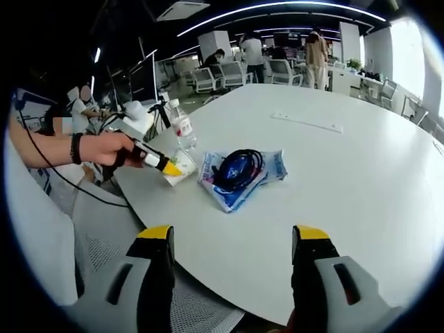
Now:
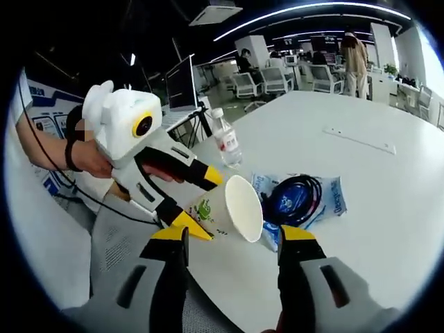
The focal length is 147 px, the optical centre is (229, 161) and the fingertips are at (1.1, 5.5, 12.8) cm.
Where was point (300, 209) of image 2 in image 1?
[243, 175]
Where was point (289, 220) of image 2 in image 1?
[236, 185]
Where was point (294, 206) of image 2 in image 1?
[238, 173]
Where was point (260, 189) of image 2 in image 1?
[211, 164]
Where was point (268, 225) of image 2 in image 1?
[218, 189]
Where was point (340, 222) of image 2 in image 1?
[284, 185]
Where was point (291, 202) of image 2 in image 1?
[237, 172]
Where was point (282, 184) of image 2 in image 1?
[229, 157]
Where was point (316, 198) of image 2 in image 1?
[257, 165]
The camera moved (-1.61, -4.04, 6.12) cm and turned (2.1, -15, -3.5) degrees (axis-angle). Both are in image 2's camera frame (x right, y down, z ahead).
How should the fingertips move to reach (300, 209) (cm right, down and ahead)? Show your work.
Match in image 1: (243, 175)
Lens distortion: too large to triangulate
Estimated depth ≈ 21.4 cm
Right of the camera ≈ 11.9 cm
Down from the camera ≈ 8.0 cm
From the fingertips = (right, down, depth) - fingertips = (11.9, 8.0, 21.4) - (1.1, 5.5, 12.8) = (10.8, 2.5, 8.6) cm
Between the fingers? no
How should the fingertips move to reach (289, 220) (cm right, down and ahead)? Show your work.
Match in image 1: (236, 185)
Lens distortion: too large to triangulate
Estimated depth ≈ 21.8 cm
Right of the camera ≈ 10.2 cm
Down from the camera ≈ 10.0 cm
From the fingertips = (right, down, depth) - fingertips = (10.2, 10.0, 21.8) - (1.1, 5.5, 12.8) = (9.1, 4.5, 9.0) cm
Between the fingers? no
